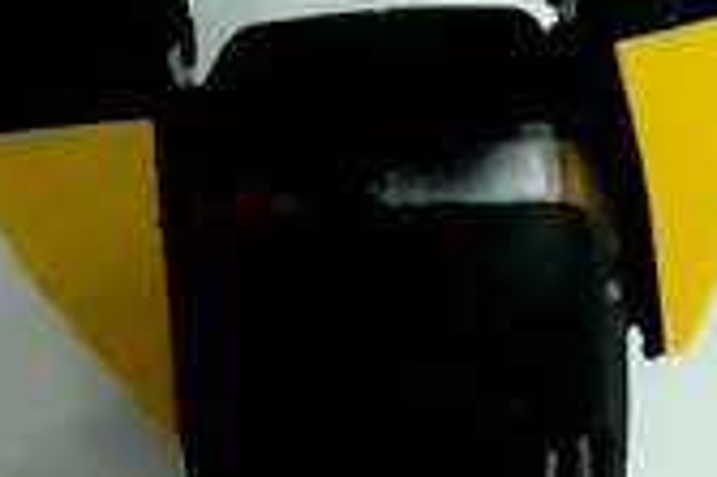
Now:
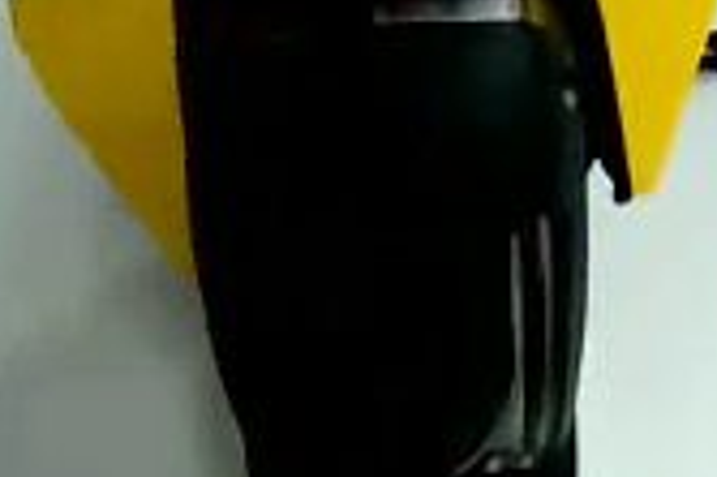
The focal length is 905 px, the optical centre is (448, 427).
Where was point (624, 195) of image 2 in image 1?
[657, 352]
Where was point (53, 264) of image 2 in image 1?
[41, 381]
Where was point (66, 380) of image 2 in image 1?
out of view
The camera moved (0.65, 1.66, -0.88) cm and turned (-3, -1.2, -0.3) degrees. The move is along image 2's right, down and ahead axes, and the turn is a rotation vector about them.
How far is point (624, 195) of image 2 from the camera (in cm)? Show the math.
Match in image 1: (657, 352)
Lens distortion: too large to triangulate
Depth by eye ~ 12.7 cm
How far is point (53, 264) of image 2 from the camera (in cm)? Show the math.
Match in image 1: (41, 381)
Lens distortion: too large to triangulate
Depth by eye ~ 18.2 cm
